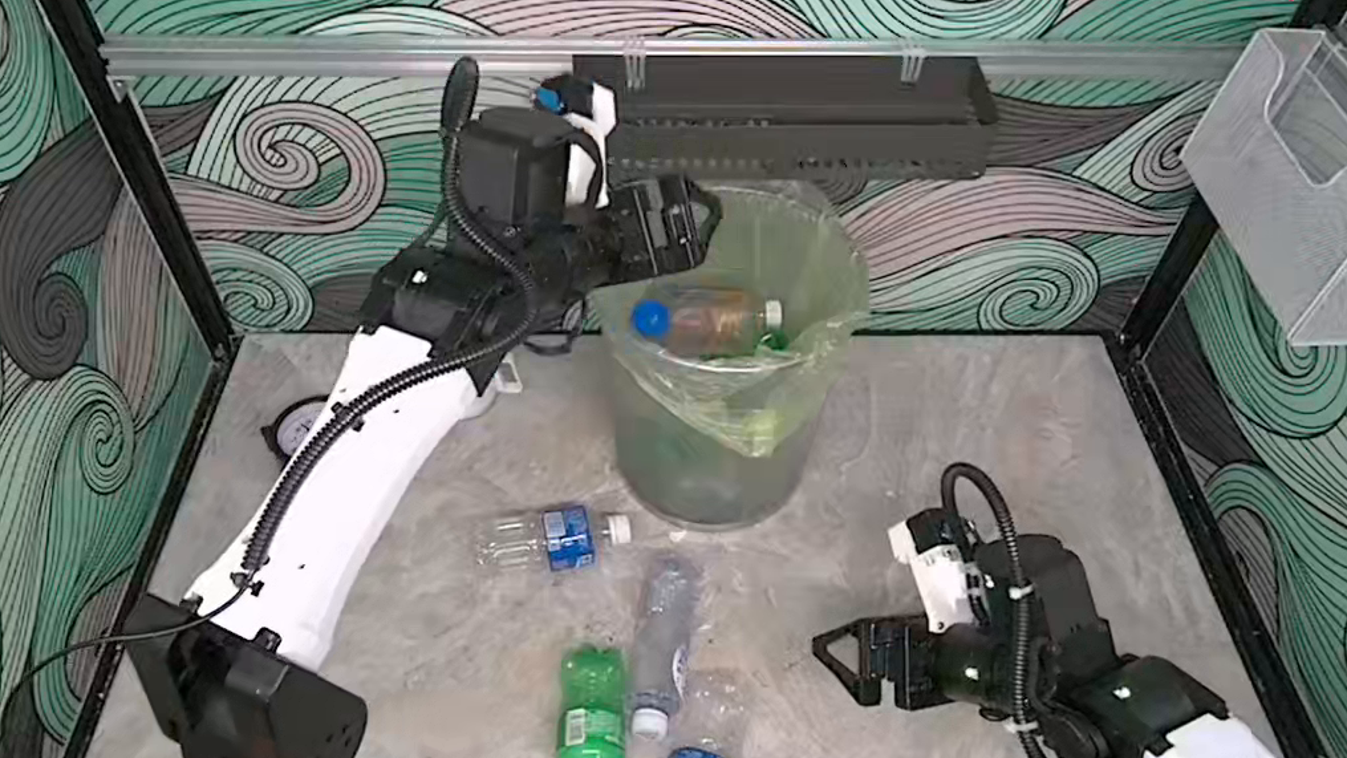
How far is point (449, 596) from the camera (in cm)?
100.3
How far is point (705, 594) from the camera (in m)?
1.001
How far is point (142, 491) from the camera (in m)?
1.094
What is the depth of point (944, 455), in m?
1.112
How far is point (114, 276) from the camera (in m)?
1.041
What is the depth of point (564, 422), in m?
1.154
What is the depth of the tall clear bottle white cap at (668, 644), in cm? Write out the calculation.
Endpoints: (656, 736), (680, 552)
Physical size ~ 18.9 cm
Size in the image = sqrt((680 - 656)**2 + (736 - 552)**2) = 186 px
Focal length ~ 960 px
Depth = focal length * physical size / size in the image = 960 * 18.9 / 186 = 97.5 cm
